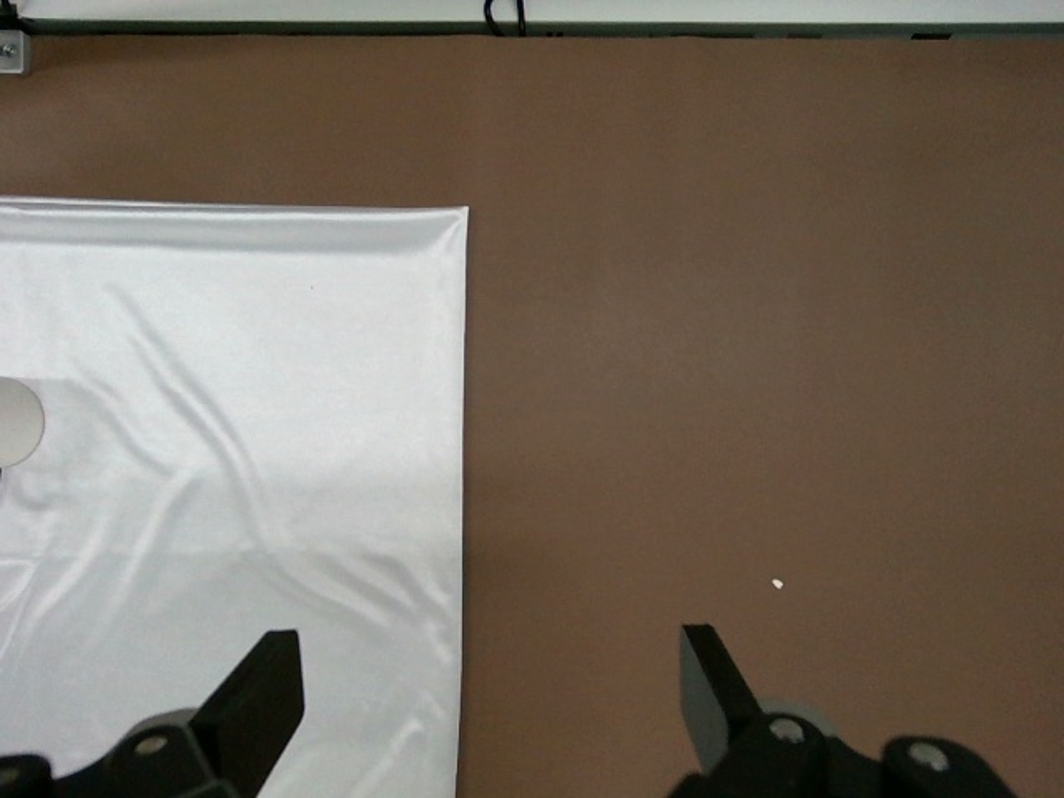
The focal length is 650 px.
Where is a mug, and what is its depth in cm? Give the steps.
Position in the image: (14, 424)
Endpoints: (22, 383), (22, 461)
Apparent size = 461 - 383 = 78 px
True size: about 7.4 cm
Distance = focal length * true size / apparent size = 650 * 7.4 / 78 = 61.7 cm
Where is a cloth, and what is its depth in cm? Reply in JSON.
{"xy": [233, 383], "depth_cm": 60.9}
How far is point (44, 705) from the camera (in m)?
0.610
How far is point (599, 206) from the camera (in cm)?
60.8
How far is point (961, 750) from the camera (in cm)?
9.6
